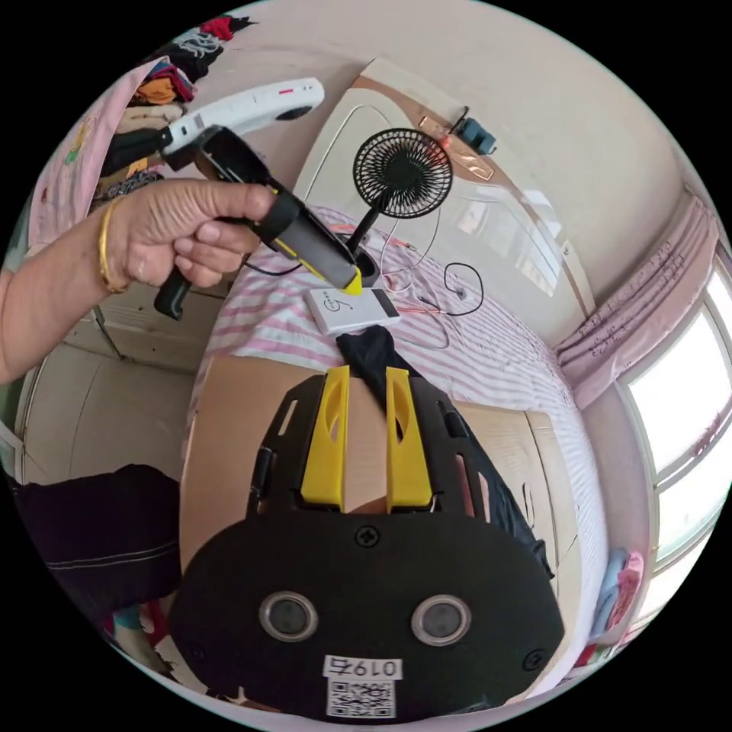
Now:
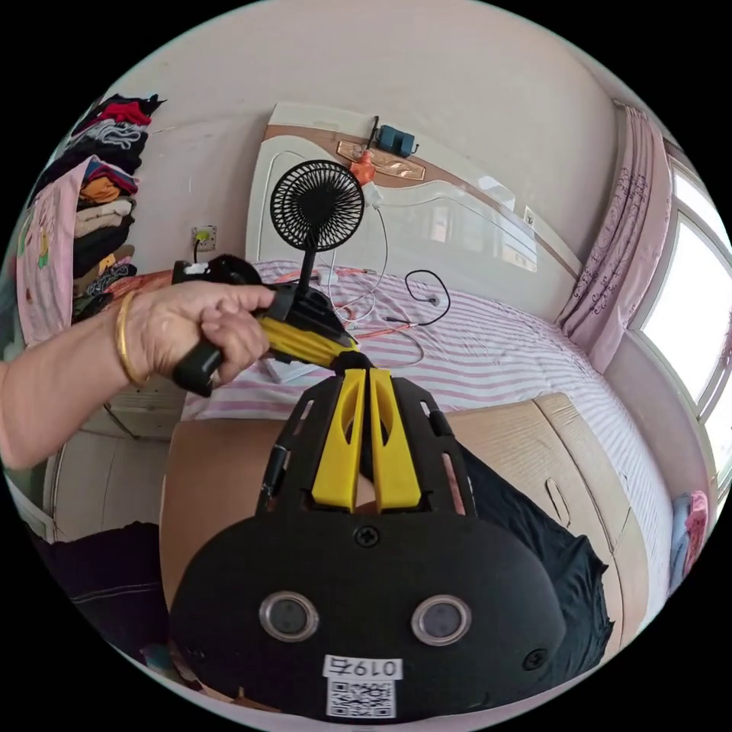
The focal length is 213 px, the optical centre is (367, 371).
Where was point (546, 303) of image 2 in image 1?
[551, 329]
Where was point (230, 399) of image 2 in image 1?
[275, 339]
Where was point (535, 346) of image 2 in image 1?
[533, 365]
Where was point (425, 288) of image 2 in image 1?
[456, 280]
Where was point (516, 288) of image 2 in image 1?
[531, 307]
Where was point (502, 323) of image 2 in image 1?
[511, 334]
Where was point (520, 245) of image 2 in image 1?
[546, 266]
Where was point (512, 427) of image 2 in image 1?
[506, 429]
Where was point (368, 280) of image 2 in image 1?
[409, 256]
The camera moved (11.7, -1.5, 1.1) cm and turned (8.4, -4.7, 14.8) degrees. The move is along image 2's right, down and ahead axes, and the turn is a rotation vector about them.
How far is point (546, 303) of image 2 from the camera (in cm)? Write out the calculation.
Same point in image 1: (551, 329)
Lens distortion: too large to triangulate
Depth by eye ~ 134.3 cm
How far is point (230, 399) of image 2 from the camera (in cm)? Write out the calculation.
Same point in image 1: (275, 339)
Lens distortion: too large to triangulate
Depth by eye ~ 33.3 cm
